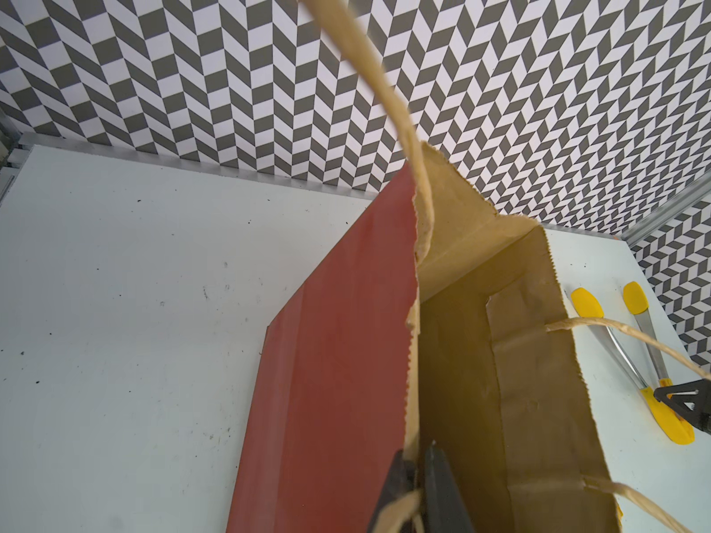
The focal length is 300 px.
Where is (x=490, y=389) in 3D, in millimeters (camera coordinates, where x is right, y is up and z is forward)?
(91, -77, 187)

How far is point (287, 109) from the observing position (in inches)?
15.51

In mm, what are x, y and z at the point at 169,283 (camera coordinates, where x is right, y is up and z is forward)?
(-203, -18, 358)

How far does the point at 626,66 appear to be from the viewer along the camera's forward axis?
0.372 m

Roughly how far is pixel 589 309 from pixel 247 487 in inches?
23.95

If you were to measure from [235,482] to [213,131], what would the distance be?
0.378 metres

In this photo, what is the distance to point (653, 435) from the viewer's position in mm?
431

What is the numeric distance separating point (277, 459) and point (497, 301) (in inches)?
6.85

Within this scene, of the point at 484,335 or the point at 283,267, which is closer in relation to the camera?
the point at 484,335

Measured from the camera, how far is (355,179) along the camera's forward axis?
0.497 m

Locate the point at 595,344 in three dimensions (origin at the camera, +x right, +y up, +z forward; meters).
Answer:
(0.460, -0.138, 0.511)

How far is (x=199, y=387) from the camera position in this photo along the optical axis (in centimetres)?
31.4

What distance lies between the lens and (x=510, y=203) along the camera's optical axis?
0.579 metres

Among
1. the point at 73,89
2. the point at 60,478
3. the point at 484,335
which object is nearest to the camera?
the point at 484,335

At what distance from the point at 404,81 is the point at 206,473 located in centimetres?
44.6

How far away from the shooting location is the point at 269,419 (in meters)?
0.233

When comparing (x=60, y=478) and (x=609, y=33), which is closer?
(x=60, y=478)

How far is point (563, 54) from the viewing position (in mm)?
355

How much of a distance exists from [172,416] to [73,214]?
0.796 ft

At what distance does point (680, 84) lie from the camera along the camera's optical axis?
39.7 cm

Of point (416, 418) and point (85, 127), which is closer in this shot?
point (416, 418)

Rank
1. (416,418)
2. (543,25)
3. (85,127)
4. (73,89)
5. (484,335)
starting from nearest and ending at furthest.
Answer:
(416,418)
(484,335)
(543,25)
(73,89)
(85,127)

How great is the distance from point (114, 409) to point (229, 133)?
0.313 meters
